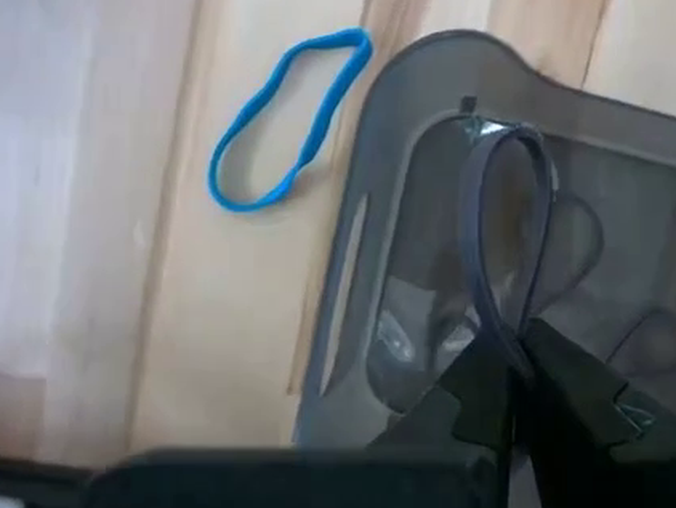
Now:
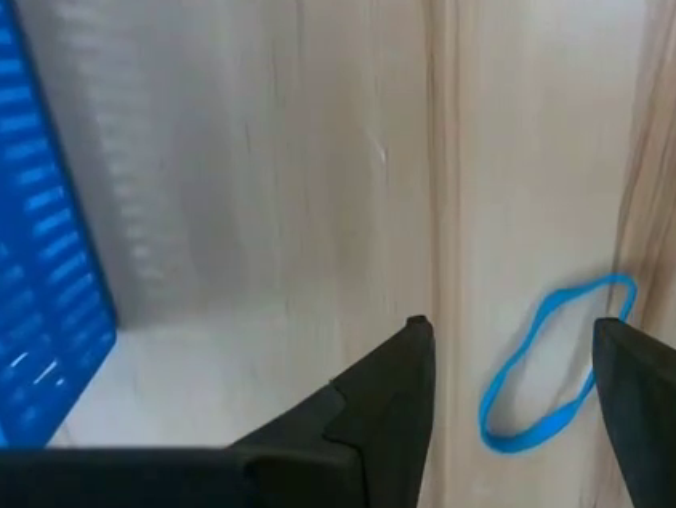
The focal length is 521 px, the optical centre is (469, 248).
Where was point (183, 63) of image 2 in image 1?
out of view
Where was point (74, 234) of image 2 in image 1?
out of view
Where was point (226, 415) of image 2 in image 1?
out of view
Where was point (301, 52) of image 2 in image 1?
out of view
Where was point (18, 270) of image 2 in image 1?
out of view
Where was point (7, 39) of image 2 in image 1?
out of view
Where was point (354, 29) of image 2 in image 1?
out of view
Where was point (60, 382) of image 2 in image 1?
out of view
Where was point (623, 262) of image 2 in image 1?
[367, 30]
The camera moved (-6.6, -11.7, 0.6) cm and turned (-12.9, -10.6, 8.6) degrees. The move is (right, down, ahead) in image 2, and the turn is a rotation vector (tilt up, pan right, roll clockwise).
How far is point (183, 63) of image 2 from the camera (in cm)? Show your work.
Match in image 1: out of view, so can't triangulate
Depth by eye ~ 14.3 cm
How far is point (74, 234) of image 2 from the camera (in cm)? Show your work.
Match in image 1: out of view, so can't triangulate
Depth by eye ~ 15.4 cm
